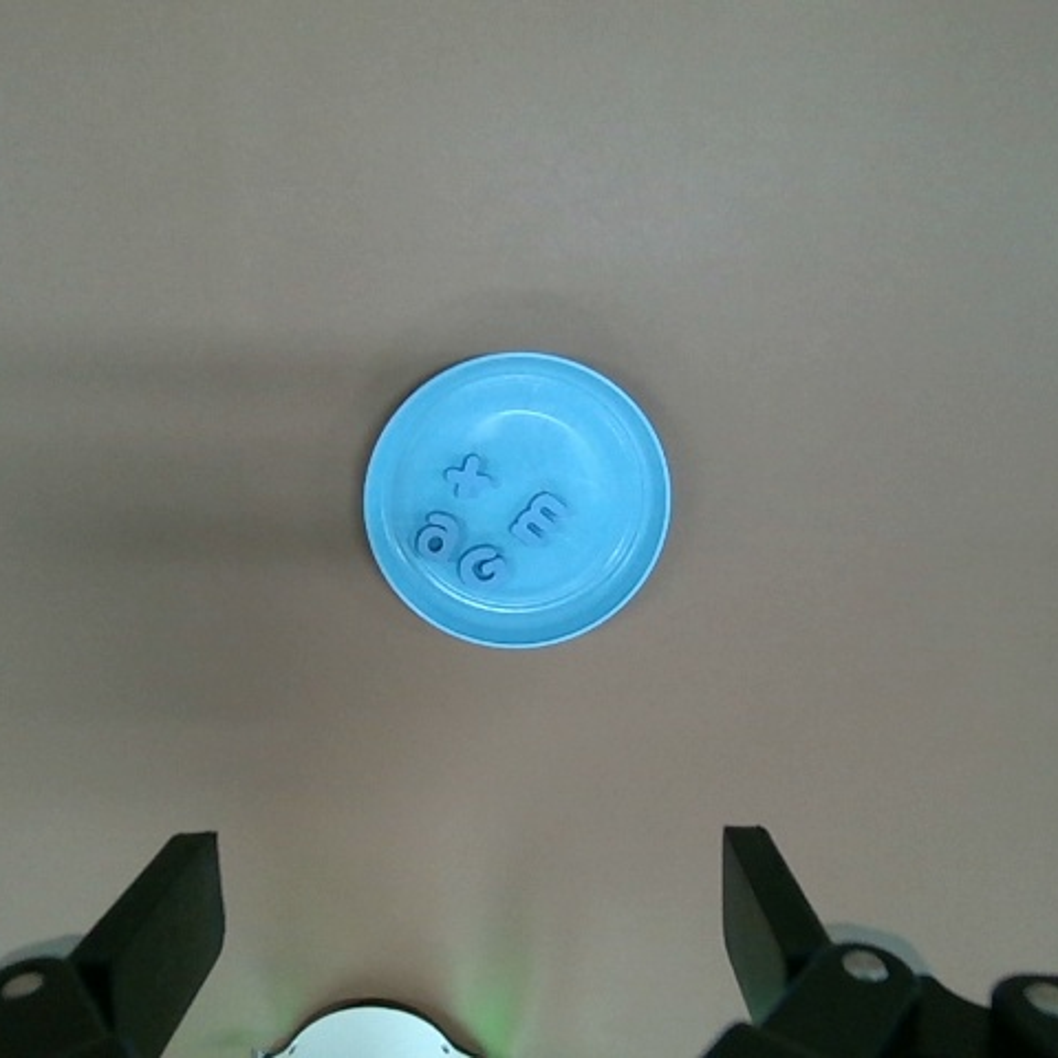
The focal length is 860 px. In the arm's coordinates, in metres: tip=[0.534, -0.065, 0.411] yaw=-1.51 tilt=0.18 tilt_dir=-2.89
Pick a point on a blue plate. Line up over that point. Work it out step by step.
Blue plate: pixel (519, 474)
Going straight down, the gripper lands at: (482, 445)
Gap right in the image ≈ 0.024 m
Gap up in the image ≈ -0.020 m
Image right, in the arm's axes = (cos(yaw), sin(yaw)) = (cos(-1.51), sin(-1.51)) = (0.061, -0.998)
Image up, in the arm's axes = (-sin(yaw), cos(yaw)) = (0.998, 0.061)
Move = gap right × image right + gap up × image up = 0.024 × (0.061, -0.998) + (-0.020) × (0.998, 0.061) = (-0.018, -0.025) m
Goal = tip + move = (0.534, -0.065) + (-0.018, -0.025) = (0.516, -0.090) m
Distance to move = √((-0.018)² + (-0.025)²) = 0.031 m
Lined up before moving (within 0.02 m)? 0.031 ≥ 0.02, so no
